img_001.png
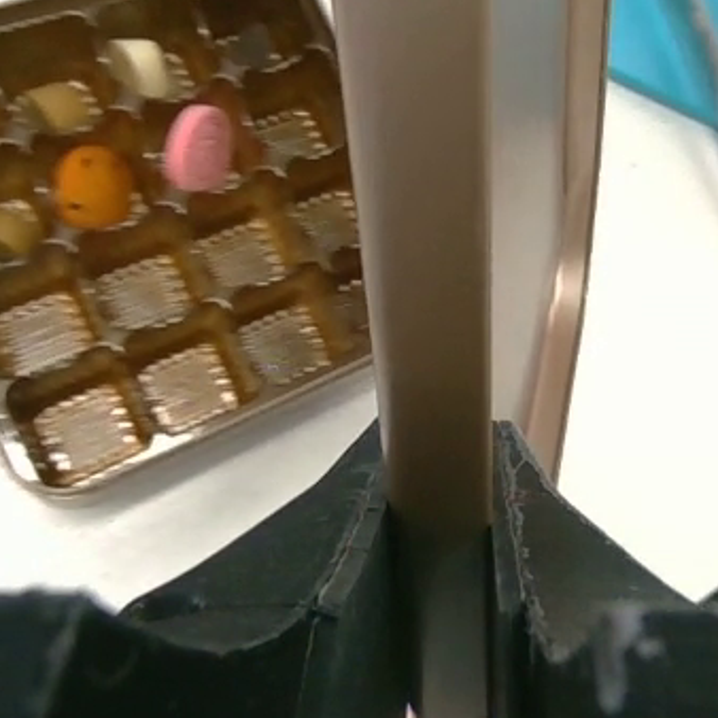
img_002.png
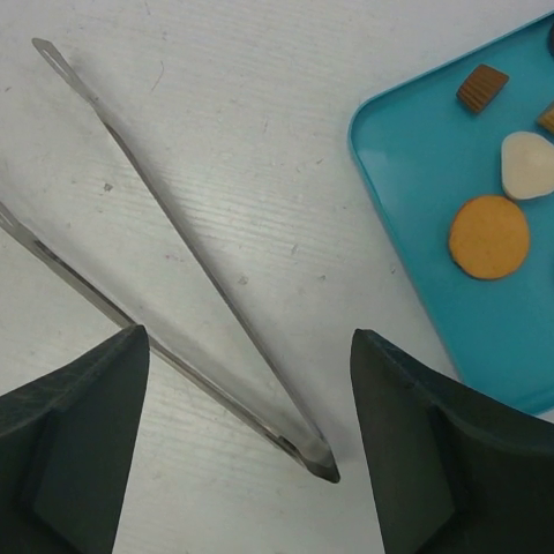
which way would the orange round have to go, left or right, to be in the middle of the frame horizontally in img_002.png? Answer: left
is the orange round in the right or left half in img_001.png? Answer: left
